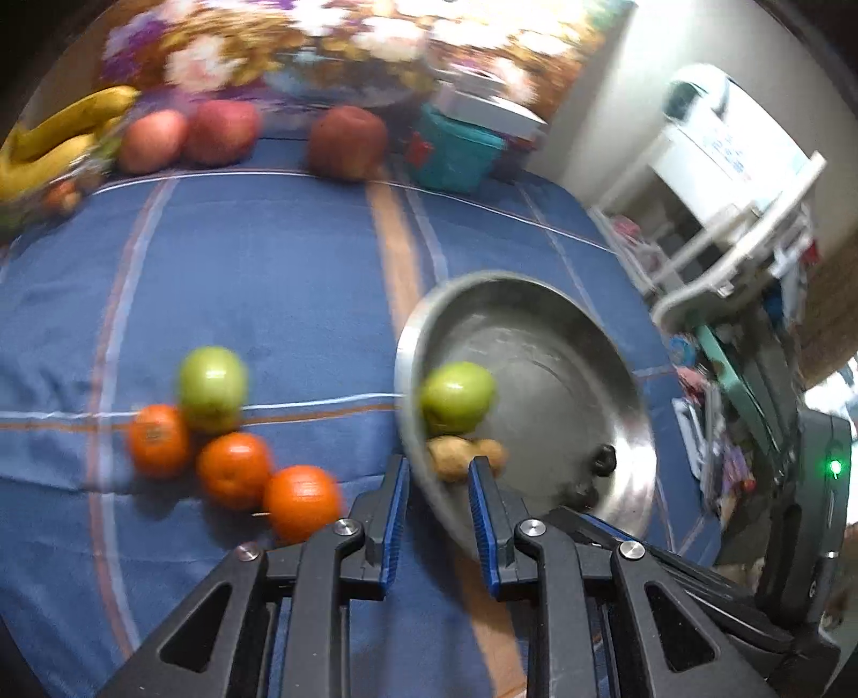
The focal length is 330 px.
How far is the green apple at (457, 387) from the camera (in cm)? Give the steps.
Actual size ≈ 4.1 cm
Edge pixels: (457, 362), (459, 434)
Size in pixels = √((459 - 457)² + (434 - 362)²) = 72 px
Distance = focal length · actual size / size in pixels = 330 · 4.1 / 72 = 18.8 cm
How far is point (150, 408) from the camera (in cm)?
11.0
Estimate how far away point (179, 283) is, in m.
0.16
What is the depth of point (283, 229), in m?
0.21
